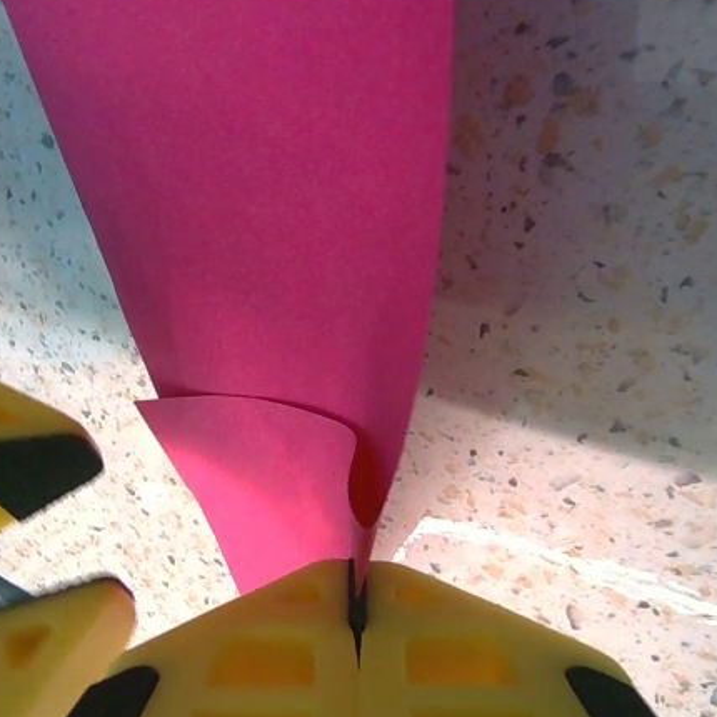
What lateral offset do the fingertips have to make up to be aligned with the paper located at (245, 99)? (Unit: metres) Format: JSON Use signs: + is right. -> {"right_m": -0.017}
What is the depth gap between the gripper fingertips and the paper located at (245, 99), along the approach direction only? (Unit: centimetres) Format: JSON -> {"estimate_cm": 3.4}
